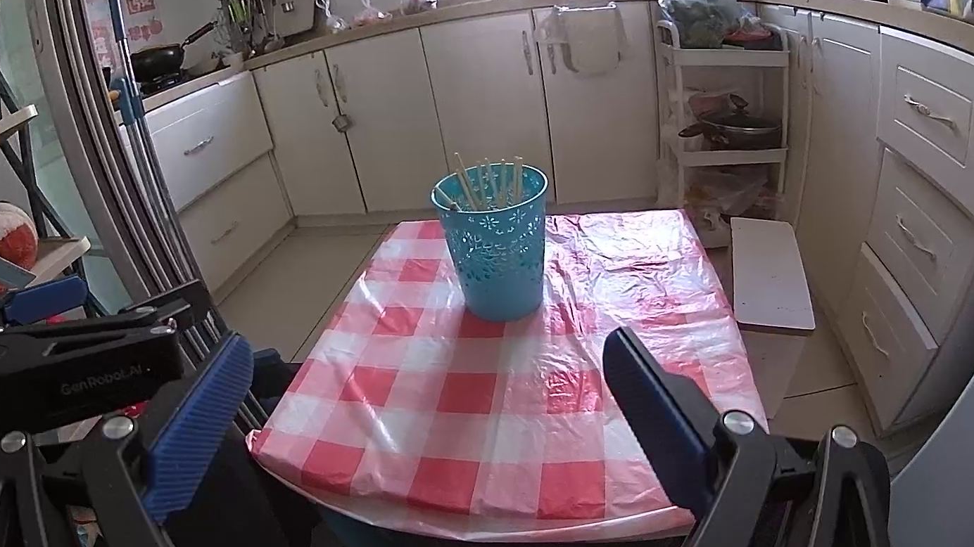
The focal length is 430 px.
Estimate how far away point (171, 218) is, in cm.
70.1
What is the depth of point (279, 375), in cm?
82.9
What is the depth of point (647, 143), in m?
1.277
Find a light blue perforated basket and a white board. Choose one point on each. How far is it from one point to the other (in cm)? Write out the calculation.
Light blue perforated basket: pixel (494, 242), depth ≈ 45.0 cm
White board: pixel (770, 275), depth ≈ 64.1 cm
Gap across the image ≈ 60.2 cm
Depth gap = 64.1 - 45.0 = 19.1 cm
Distance = √(gap across the image² + depth gap²) = √(60.2² + 19.1²) = 63.2 cm
